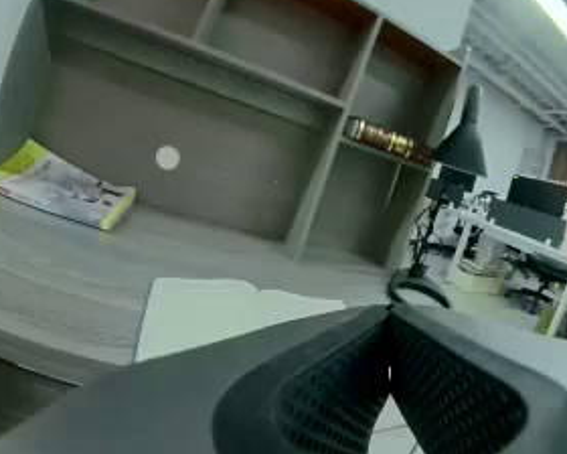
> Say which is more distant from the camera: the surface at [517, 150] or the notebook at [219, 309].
surface at [517, 150]
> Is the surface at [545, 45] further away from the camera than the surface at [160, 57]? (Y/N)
Y
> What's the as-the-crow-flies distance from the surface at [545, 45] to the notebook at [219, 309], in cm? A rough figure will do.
368
